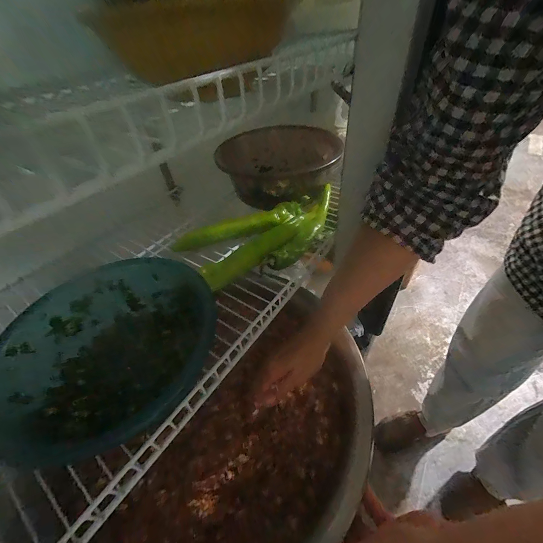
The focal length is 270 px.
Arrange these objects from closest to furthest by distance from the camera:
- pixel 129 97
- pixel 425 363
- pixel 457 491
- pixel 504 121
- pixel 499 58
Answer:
pixel 499 58
pixel 504 121
pixel 129 97
pixel 457 491
pixel 425 363

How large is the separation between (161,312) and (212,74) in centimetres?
30.5

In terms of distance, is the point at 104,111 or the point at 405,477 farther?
the point at 405,477

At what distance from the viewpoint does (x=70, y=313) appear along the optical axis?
1.098ft

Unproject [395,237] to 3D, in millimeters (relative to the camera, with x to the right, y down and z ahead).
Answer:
(132, -36, 285)

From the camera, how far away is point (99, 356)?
336mm

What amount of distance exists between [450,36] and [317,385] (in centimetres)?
41.0

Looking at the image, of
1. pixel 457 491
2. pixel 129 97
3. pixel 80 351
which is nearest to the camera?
pixel 80 351

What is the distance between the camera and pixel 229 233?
0.478 metres

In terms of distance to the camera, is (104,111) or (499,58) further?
(104,111)

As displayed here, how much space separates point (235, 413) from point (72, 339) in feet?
0.776

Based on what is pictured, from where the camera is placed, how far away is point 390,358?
3.365 ft

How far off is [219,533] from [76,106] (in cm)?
57.3

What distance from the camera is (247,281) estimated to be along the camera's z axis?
409mm

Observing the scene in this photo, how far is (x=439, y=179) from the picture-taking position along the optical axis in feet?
0.804

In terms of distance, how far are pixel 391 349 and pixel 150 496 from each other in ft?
3.144

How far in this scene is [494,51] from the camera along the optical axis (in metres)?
0.179

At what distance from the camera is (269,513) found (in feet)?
1.068

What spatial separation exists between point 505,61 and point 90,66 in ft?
1.365

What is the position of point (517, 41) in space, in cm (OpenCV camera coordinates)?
(15.7, -14.7, 17.1)

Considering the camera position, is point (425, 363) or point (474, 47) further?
point (425, 363)

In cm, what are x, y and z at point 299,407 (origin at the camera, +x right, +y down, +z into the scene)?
(4.2, 20.0, 39.2)

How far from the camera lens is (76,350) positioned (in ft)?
1.073
